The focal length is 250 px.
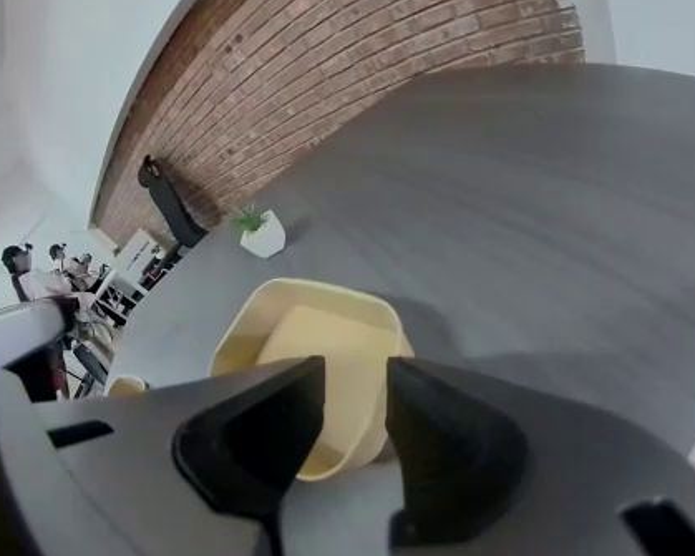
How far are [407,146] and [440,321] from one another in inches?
11.89

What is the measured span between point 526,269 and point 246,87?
1149 millimetres

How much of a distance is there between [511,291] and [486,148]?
20.1 cm

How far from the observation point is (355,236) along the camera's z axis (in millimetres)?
288

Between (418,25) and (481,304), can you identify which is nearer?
(481,304)

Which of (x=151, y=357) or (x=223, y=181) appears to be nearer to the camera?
(x=151, y=357)

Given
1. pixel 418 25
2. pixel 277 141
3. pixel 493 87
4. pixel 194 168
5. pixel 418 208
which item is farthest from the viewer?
pixel 194 168

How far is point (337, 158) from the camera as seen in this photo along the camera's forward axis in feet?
1.562

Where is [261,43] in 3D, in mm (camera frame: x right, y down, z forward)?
(-330, -831, 642)

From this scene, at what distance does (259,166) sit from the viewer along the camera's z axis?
116.5 cm

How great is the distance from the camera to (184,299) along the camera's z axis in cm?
45.9

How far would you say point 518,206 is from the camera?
0.188 m

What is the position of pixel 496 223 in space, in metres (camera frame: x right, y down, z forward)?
(0.130, -0.045, 0.193)

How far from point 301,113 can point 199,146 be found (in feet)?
2.313

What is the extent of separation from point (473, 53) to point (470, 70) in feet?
0.628

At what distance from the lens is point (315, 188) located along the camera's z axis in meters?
0.438

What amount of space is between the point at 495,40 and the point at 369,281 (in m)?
0.828

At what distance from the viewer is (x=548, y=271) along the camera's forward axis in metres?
0.147

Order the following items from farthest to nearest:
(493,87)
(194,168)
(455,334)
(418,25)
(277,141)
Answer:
(194,168) > (277,141) > (418,25) > (493,87) > (455,334)

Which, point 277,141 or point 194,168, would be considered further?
point 194,168

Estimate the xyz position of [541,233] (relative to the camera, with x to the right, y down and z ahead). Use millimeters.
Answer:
(153, -31, 164)

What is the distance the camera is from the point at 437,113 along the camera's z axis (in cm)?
37.7

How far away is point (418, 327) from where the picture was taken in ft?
0.600
